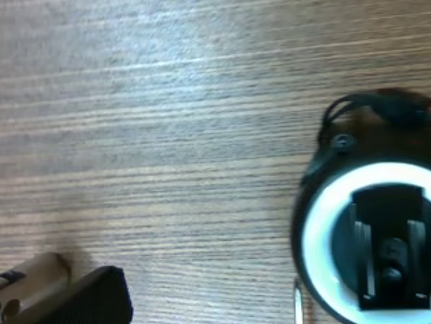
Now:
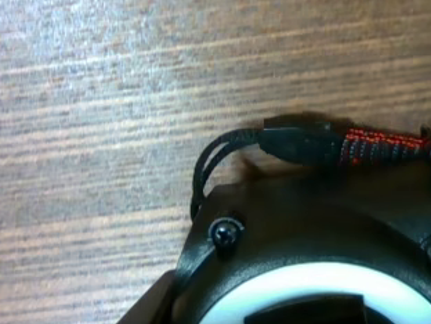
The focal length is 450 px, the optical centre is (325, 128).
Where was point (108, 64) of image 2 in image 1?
[283, 54]
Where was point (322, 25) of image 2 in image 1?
[430, 32]
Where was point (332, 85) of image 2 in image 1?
out of view
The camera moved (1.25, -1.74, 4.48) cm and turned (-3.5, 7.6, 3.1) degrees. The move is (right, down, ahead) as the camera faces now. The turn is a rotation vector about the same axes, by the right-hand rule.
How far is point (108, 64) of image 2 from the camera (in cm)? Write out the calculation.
In image 1: (283, 54)
Lens distortion: small
Without the rotation = (283, 54) rotated by (3.5, -7.6, -3.1) degrees = (216, 28)
Shift in x = 216 − 108 = 108 px
Pixels from centre = 216 − 325 = -109 px
Depth = (focal length × move right − pixels from centre × move ahead) / shift = (450 × 1.25 − (-109) × 4.48) / 108 = (562.5 − (-488.32)) / 108 = 1050.82 / 108 = 9.7 cm
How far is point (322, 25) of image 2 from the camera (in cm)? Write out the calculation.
In image 1: (430, 32)
Lens distortion: small
Without the rotation = (430, 32) rotated by (3.5, -7.6, -3.1) degrees = (364, 1)
Shift in x = 364 − 322 = 42 px
Pixels from centre = 364 − 325 = 39 px
Depth = (focal length × move right − pixels from centre × move ahead) / shift = (450 × 1.25 − 39 × 4.48) / 42 = (562.5 − 174.72) / 42 = 387.78 / 42 = 9.2 cm
